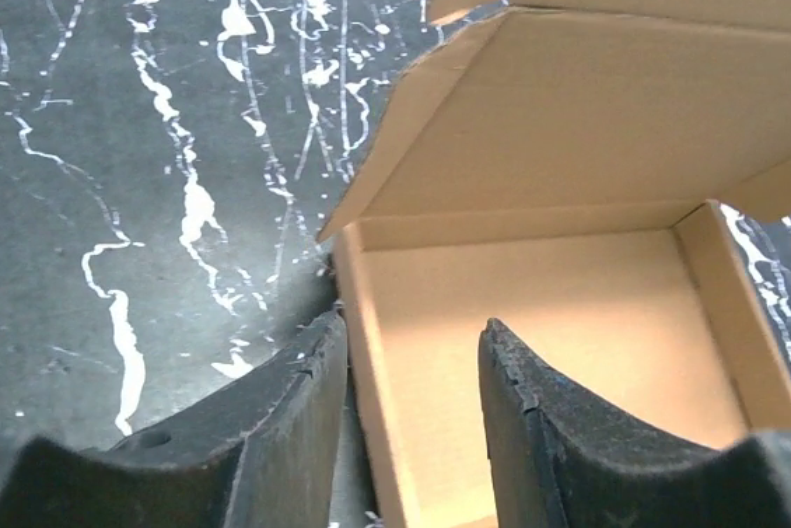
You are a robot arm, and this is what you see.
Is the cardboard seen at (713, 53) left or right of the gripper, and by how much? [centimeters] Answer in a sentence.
In the left-right direction, the cardboard seen at (713, 53) is displaced from the claw by 8.4 centimeters to the right.
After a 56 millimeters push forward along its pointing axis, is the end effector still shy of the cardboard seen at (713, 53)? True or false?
true
